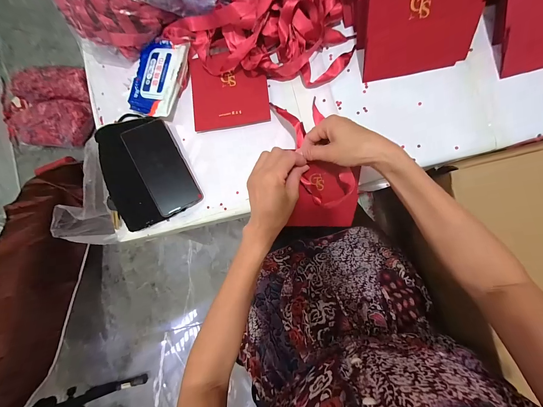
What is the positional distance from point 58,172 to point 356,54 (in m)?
1.454

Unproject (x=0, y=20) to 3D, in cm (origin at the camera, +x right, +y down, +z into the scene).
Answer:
(-168.4, -114.1, 142.4)

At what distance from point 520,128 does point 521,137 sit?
0.015 m

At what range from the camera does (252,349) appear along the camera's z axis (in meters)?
0.448

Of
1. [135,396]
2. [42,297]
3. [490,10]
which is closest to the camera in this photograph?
[490,10]

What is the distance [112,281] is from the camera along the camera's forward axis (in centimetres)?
134.6

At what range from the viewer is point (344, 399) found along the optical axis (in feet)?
0.741

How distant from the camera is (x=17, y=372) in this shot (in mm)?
1000

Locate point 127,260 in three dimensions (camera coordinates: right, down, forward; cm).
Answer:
(-83.6, 33.2, 133.2)

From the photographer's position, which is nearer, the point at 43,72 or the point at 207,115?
the point at 207,115

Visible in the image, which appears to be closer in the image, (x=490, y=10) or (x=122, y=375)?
(x=490, y=10)

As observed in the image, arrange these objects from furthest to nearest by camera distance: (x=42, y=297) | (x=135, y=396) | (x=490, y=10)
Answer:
1. (x=135, y=396)
2. (x=42, y=297)
3. (x=490, y=10)

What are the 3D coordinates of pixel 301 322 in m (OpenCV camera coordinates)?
(0.053, 0.206, 0.398)

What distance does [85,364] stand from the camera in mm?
1350

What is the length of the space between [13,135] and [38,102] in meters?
0.332

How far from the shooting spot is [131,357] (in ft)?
4.227

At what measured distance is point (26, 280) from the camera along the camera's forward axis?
1098 millimetres

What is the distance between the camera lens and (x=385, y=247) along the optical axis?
1.619 feet

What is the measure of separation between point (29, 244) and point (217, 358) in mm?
1354

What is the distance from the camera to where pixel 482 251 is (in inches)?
10.43

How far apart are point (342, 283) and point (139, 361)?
141.6 cm

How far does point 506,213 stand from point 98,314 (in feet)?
6.301
